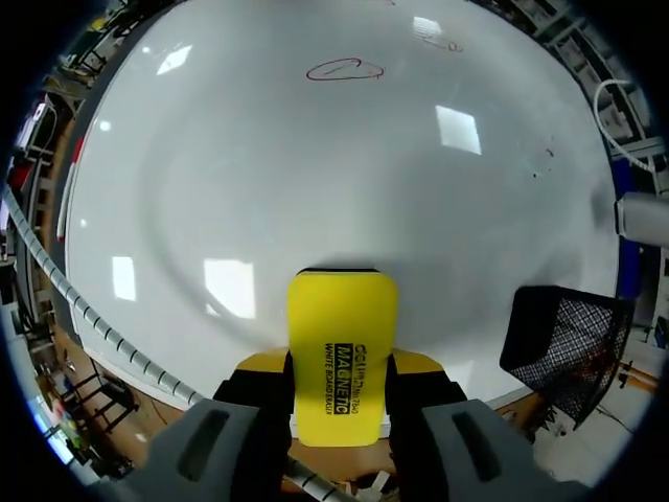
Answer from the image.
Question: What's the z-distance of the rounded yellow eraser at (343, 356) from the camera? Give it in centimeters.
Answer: 9.0 cm.

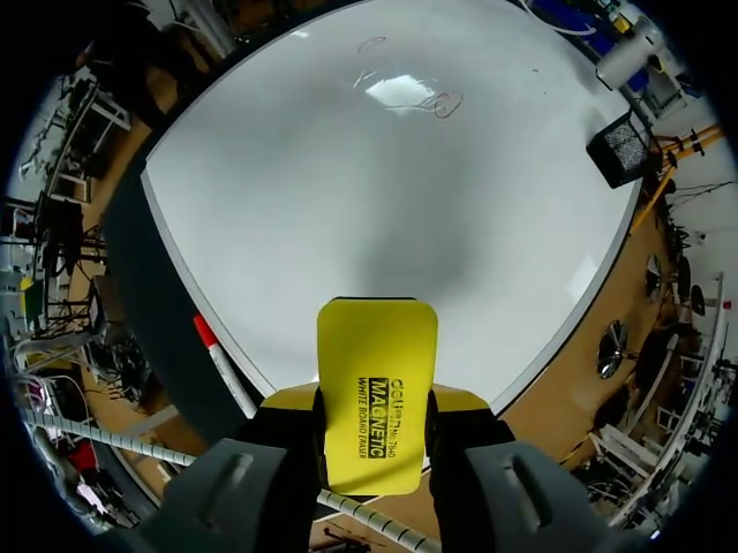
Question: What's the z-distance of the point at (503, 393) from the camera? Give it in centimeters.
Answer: 20.2 cm.

